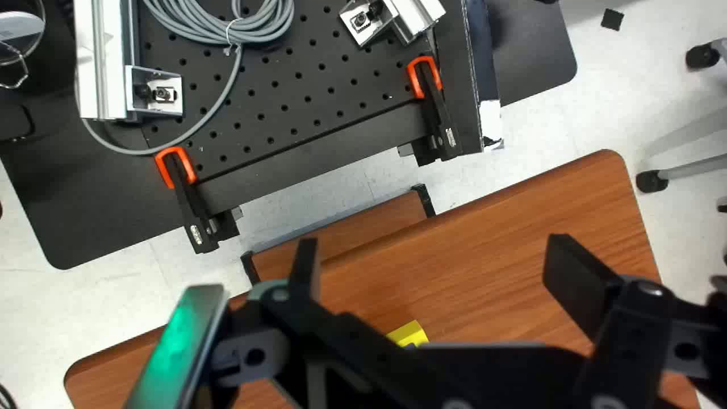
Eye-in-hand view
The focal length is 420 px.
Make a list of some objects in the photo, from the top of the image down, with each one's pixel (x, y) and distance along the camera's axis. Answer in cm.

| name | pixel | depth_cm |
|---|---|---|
| black caster wheel | [703, 56] | 120.7 |
| orange black clamp | [423, 74] | 42.1 |
| black perforated board | [315, 82] | 43.3 |
| metal bracket | [111, 86] | 38.8 |
| black caster wheel | [647, 182] | 121.3 |
| orange black clamp | [204, 231] | 40.7 |

